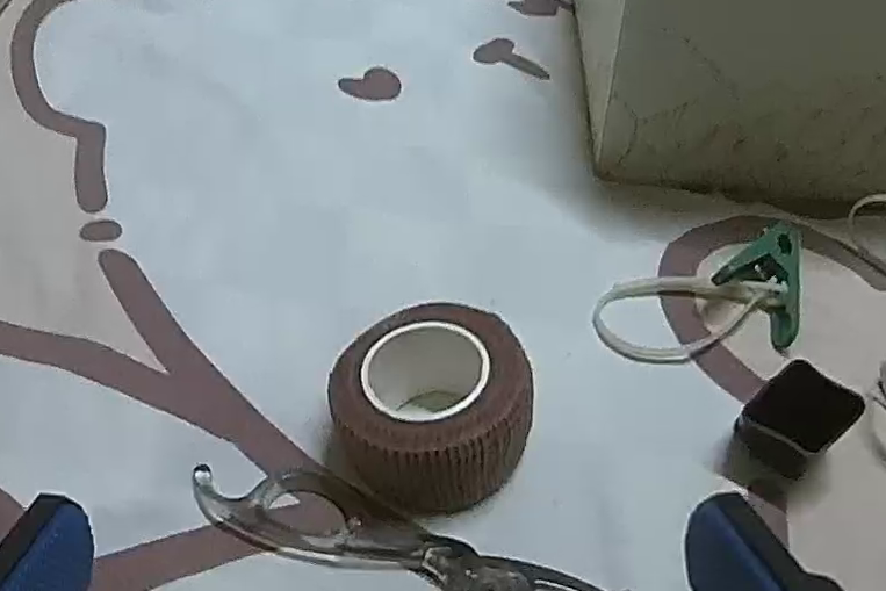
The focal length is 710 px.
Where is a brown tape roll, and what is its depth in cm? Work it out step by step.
Pixel: (432, 396)
Endpoints: (346, 457), (526, 358)
Apparent size = sqrt((526 - 346)^2 + (457 - 358)^2) = 205 px
Actual size: about 4.5 cm
Depth = focal length * actual size / apparent size = 710 * 4.5 / 205 = 15.6 cm
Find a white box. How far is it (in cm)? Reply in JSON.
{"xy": [768, 50], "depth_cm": 19.1}
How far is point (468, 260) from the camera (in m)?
0.214
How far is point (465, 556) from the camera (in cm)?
15.1
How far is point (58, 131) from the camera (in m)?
0.244
